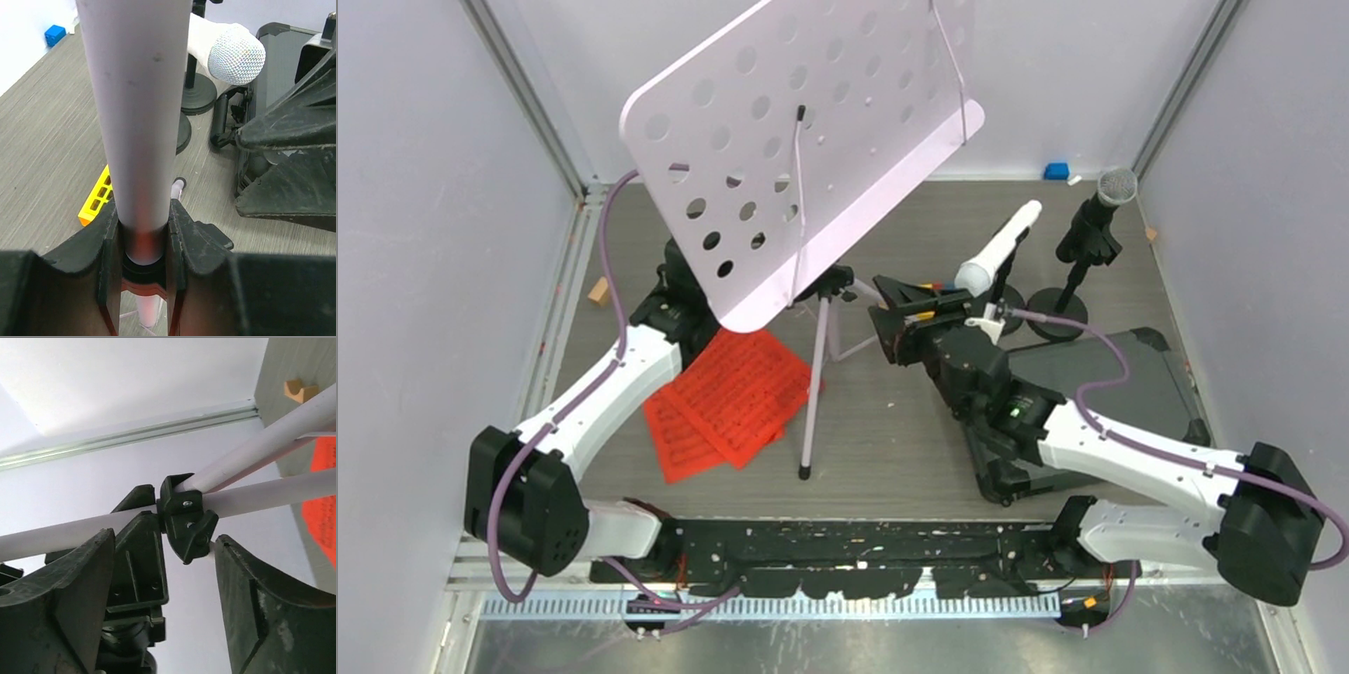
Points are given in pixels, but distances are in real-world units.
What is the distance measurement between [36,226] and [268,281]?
1.476ft

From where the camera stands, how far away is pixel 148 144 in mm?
72

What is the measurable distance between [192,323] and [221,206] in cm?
40.6

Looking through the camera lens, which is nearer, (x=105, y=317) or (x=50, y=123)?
(x=105, y=317)

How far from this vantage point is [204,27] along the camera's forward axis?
283 millimetres

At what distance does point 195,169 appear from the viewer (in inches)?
19.66

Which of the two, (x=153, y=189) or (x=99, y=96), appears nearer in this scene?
(x=99, y=96)

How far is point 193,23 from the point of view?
30.1 centimetres

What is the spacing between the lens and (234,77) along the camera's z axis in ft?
0.861

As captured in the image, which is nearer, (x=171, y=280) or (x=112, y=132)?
(x=112, y=132)

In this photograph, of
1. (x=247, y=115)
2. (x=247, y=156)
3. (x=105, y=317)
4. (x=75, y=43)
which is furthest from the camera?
(x=75, y=43)

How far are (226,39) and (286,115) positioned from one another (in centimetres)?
13.2

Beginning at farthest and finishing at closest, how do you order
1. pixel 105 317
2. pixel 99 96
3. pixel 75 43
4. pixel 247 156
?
pixel 75 43 > pixel 247 156 > pixel 105 317 > pixel 99 96

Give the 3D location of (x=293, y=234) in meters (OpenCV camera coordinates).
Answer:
(0.178, 0.095, 0.444)

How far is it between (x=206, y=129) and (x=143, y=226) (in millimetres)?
459

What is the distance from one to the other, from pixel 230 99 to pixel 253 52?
0.314m

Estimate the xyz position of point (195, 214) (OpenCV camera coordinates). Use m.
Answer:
(0.040, 0.069, 0.454)

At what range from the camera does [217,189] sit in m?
0.480

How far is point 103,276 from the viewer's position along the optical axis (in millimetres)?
84

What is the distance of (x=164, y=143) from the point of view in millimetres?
75

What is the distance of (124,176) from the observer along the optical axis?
0.083 meters

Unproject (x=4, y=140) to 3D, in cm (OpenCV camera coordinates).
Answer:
(-28.7, -4.7, 51.3)

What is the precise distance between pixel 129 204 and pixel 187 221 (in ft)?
0.085
